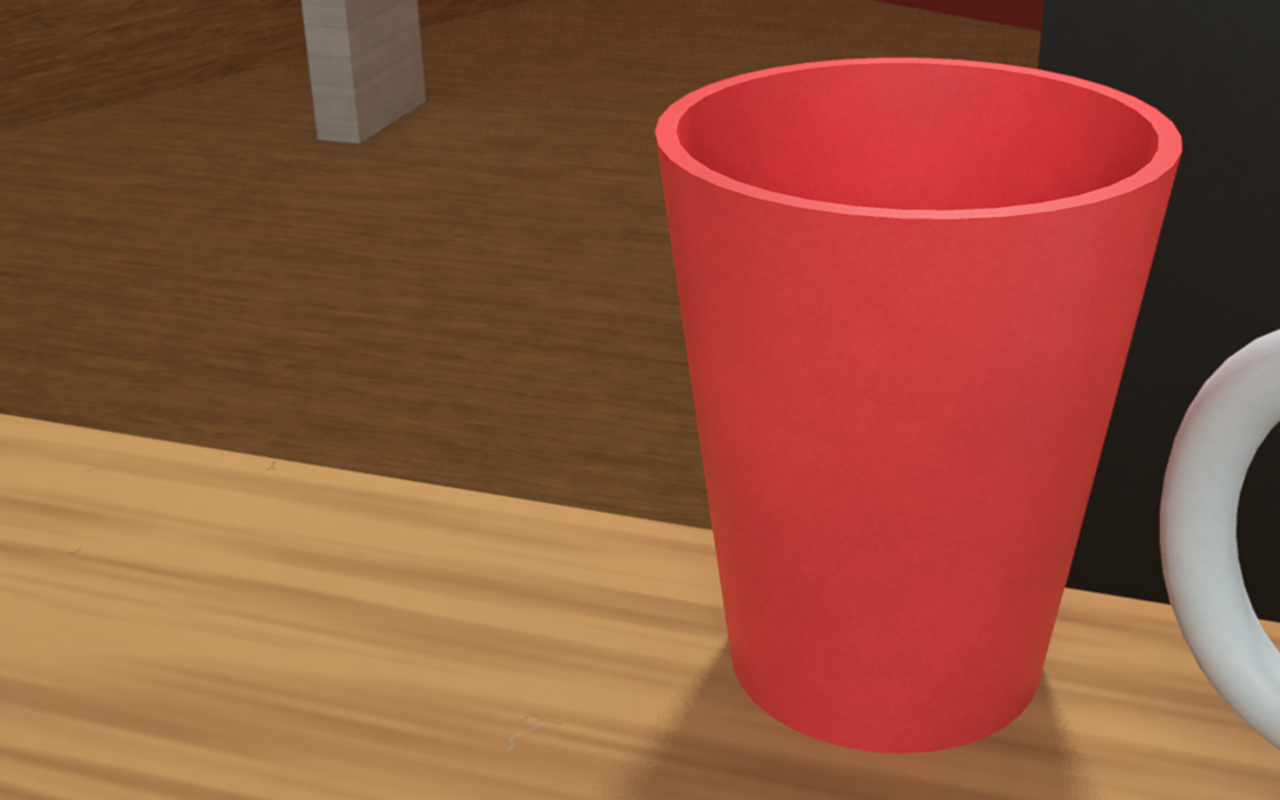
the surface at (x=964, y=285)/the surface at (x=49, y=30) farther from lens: The surface at (x=49, y=30).
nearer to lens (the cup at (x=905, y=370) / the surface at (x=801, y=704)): The cup at (x=905, y=370).
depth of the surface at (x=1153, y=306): 145.3 cm.
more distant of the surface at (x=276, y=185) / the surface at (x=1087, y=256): The surface at (x=276, y=185).
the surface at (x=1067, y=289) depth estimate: 20.9 cm.
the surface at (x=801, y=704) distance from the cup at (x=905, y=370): 6.6 cm.
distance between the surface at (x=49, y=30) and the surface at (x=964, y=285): 347.2 cm.
